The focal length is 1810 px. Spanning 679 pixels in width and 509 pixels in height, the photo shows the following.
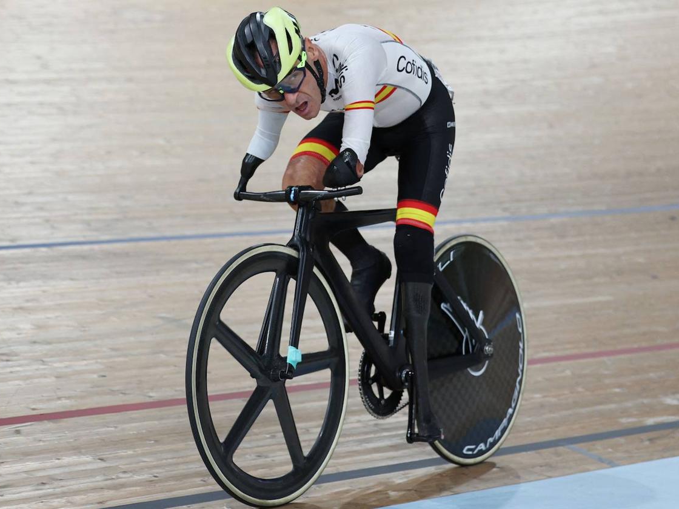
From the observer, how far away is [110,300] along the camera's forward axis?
27.6ft

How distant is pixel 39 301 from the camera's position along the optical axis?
27.4ft

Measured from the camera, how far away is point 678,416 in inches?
239

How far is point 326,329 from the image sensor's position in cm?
471

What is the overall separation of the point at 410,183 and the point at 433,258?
25 centimetres

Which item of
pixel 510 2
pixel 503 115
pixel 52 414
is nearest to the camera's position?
pixel 52 414

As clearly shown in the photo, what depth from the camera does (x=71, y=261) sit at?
9528mm

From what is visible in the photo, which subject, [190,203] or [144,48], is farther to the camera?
[144,48]

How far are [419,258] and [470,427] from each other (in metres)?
0.75

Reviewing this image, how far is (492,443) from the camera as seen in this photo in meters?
5.46

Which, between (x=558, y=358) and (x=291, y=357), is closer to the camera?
(x=291, y=357)

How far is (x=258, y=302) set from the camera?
851 cm

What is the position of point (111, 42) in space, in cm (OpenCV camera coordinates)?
(-199, -185, 1581)

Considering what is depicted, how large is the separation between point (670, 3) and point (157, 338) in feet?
43.0

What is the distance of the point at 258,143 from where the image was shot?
480cm

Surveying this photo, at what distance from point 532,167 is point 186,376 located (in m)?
9.81

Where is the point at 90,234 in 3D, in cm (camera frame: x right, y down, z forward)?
(-144, -12, 1044)

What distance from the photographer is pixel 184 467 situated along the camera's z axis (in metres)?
5.20

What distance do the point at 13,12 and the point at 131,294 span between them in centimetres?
821

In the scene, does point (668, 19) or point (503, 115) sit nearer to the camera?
point (503, 115)

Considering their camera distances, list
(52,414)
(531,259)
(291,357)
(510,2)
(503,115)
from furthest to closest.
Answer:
(510,2)
(503,115)
(531,259)
(52,414)
(291,357)

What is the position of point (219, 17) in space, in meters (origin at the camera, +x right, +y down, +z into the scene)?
(-1.14, -2.25, 17.16)

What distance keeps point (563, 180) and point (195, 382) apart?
9439 millimetres
